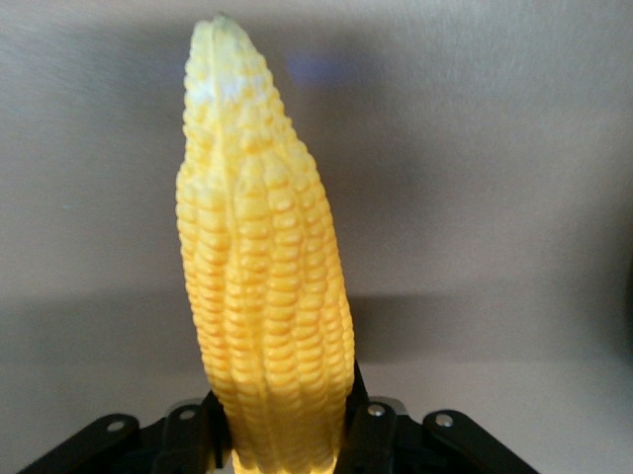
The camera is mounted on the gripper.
1. Compared with point 222,302, is point 512,251 farther from the camera? Return a boolean.
True
2. Where in the image can you see the corn?
263,296
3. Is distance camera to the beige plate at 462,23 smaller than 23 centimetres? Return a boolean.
Not in frame
